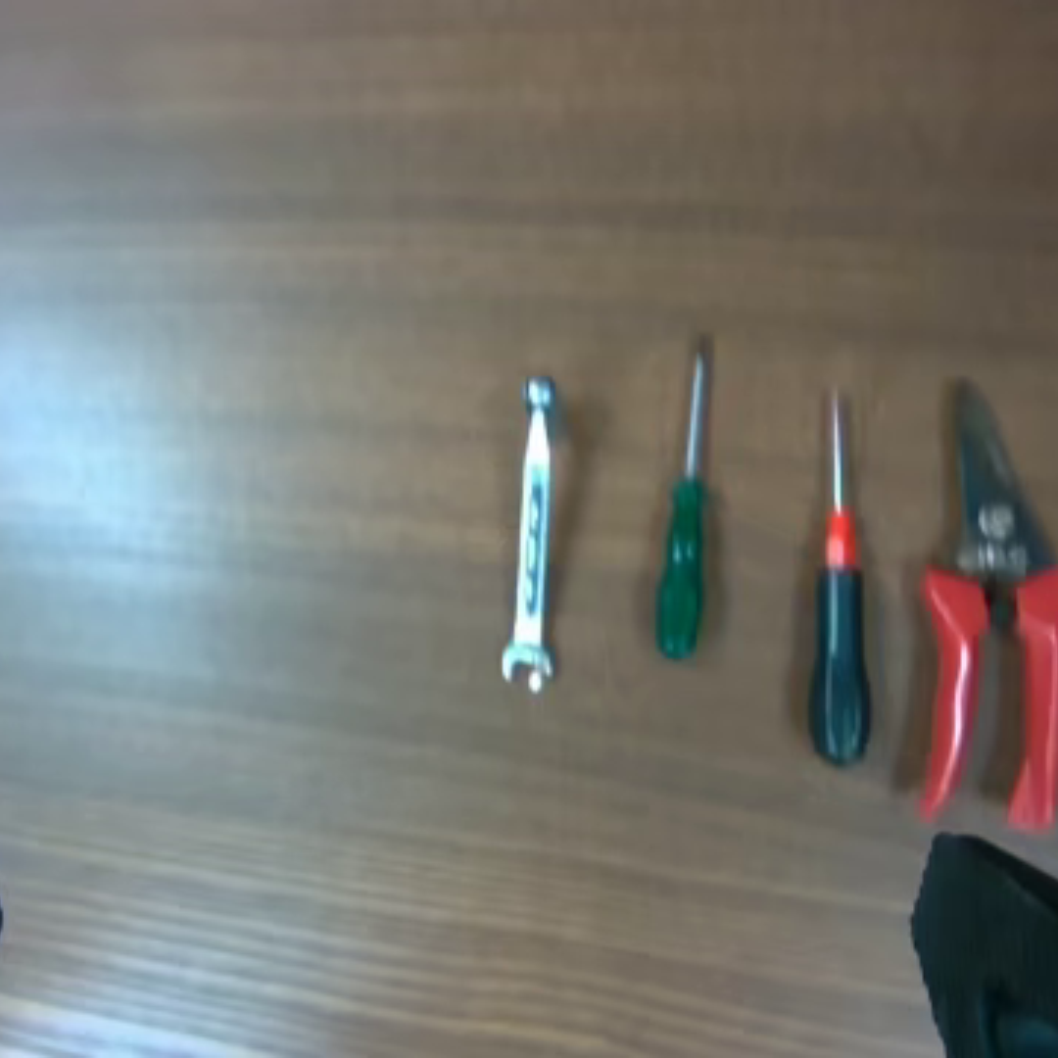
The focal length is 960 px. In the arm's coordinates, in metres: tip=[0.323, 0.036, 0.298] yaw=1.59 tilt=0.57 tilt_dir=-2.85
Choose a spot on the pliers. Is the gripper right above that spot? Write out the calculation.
Pliers: at (1006, 586)
Spot straight below the gripper: (580, 695)
Offset right in the image ≈ 0.164 m
Offset up in the image ≈ 0.045 m
Image right, in the arm's axes = (cos(yaw), sin(yaw)) = (cos(1.59), sin(1.59)) = (-0.019, 1.000)
Image up, in the arm's axes = (-sin(yaw), cos(yaw)) = (-1.000, -0.019)
Move = offset right * image right + offset up * image up = 0.164 * (-0.019, 1.000) + 0.045 * (-1.000, -0.019) = (-0.048, 0.163) m
Goal = tip + move = (0.323, 0.036) + (-0.048, 0.163) = (0.275, 0.199) m
Length of the move = sqrt((-0.048)^2 + 0.163^2) = 0.170 m
Lined up (within 0.02 m)? 0.170 >= 0.02, so no
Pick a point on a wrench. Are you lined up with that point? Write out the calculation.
Wrench: at (524, 656)
Spot straight below the gripper: (580, 695)
Offset right in the image ≈ -0.024 m
Offset up in the image ≈ 0.016 m
Image right, in the arm's axes = (cos(yaw), sin(yaw)) = (cos(1.59), sin(1.59)) = (-0.019, 1.000)
Image up, in the arm's axes = (-sin(yaw), cos(yaw)) = (-1.000, -0.019)
Move = offset right * image right + offset up * image up = -0.024 * (-0.019, 1.000) + 0.016 * (-1.000, -0.019) = (-0.016, -0.024) m
Goal = tip + move = (0.323, 0.036) + (-0.016, -0.024) = (0.307, 0.012) m
Length of the move = sqrt((-0.016)^2 + (-0.024)^2) = 0.029 m
Lined up (within 0.02 m)? 0.029 >= 0.02, so no
